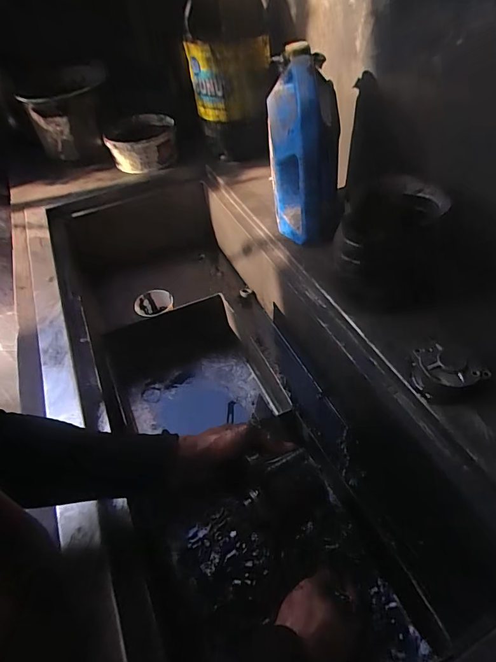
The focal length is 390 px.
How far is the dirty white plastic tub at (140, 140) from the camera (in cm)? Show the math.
Edges: (103, 142), (176, 142)
Actual size ≈ 20.5 cm
Size in pixels = 176 − 103 = 73 px
Distance from the camera = focal length × actual size ÷ size in pixels = 390 × 20.5 ÷ 73 = 109.5 cm
